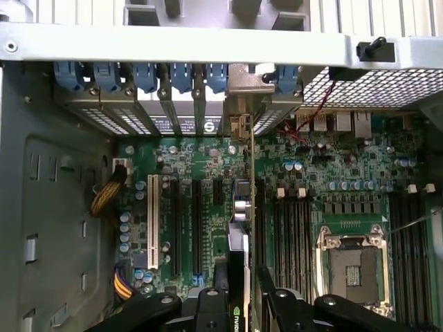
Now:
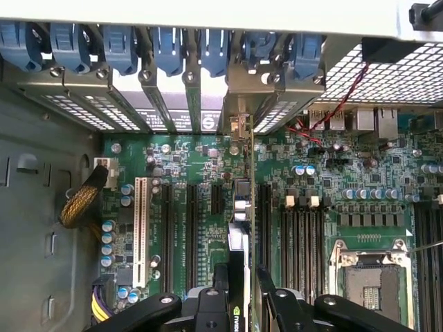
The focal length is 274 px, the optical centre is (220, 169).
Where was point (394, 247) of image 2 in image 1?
[372, 231]
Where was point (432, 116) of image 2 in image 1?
[401, 118]
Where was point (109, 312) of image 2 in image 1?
[131, 287]
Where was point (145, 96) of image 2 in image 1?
[161, 107]
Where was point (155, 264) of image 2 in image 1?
[166, 249]
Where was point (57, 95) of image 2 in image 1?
[91, 108]
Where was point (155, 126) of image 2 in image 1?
[163, 130]
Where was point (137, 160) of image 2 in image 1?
[148, 160]
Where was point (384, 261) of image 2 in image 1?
[363, 244]
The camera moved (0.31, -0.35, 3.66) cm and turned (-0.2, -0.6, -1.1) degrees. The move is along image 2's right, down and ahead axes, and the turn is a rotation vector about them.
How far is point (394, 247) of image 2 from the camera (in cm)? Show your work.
In image 1: (372, 231)
Lens distortion: small
Without the rotation = (372, 231) rotated by (0.2, 0.6, 1.1) degrees = (374, 233)
Shift in x = 374 - 394 = -20 px
Pixels from centre = 374 - 220 = 154 px
Depth = (focal length × move right - pixels from centre × move ahead) / shift = (274 × 0.31 - 154 × 3.66) / (-20) = (84.94 - 563.64) / (-20) = -478.7 / (-20) = 23.9 cm
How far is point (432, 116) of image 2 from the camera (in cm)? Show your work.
In image 1: (401, 118)
Lens distortion: small
Without the rotation = (401, 118) rotated by (0.2, 0.6, 1.1) degrees = (406, 120)
Shift in x = 406 - 432 = -26 px
Pixels from centre = 406 - 220 = 186 px
Depth = (focal length × move right - pixels from centre × move ahead) / shift = (274 × 0.31 - 186 × 3.66) / (-26) = (84.94 - 680.76) / (-26) = -595.82 / (-26) = 22.9 cm
